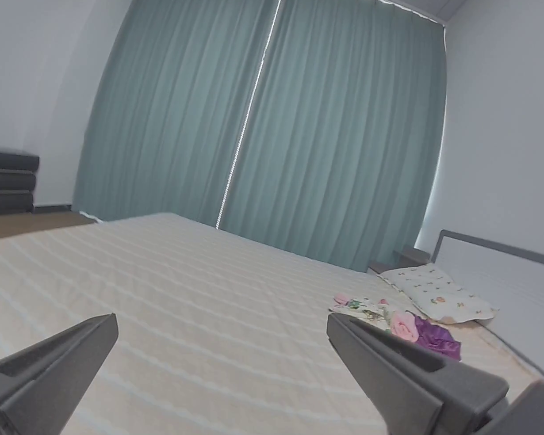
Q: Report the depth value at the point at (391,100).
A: Approximately 70.5 in.
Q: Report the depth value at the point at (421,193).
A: Approximately 74.4 in.
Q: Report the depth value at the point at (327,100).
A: Approximately 70.5 in.
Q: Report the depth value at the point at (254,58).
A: Approximately 68.4 in.
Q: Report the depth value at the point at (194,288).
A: Approximately 25.2 in.
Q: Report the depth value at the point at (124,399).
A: Approximately 9.1 in.
